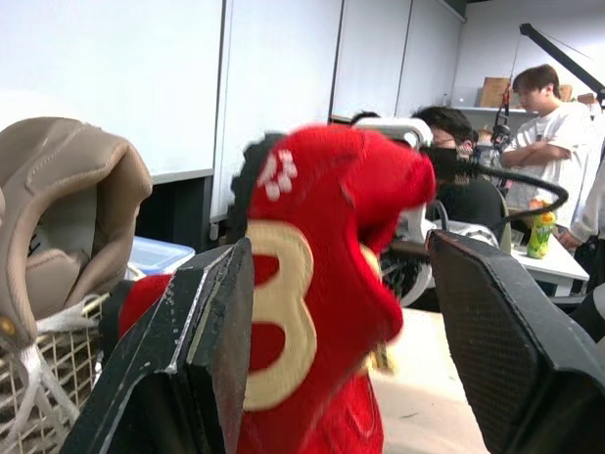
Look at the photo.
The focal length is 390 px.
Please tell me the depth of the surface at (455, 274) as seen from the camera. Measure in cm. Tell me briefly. 9 centimetres, roughly.
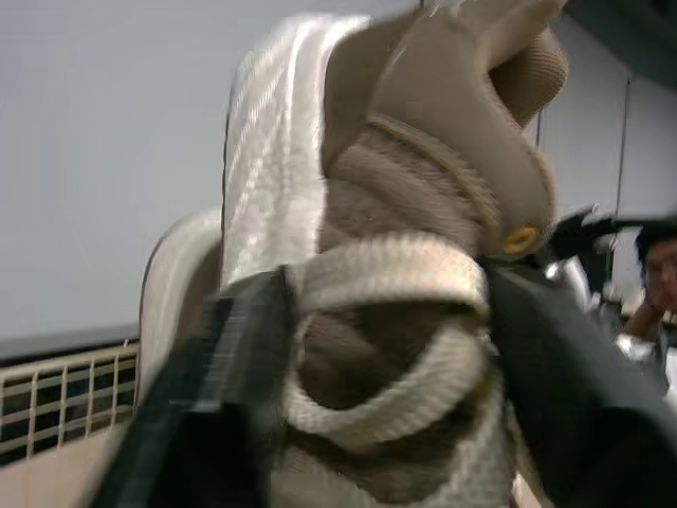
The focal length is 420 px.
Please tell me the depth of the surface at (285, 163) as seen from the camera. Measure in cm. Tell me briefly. 11 centimetres, roughly.
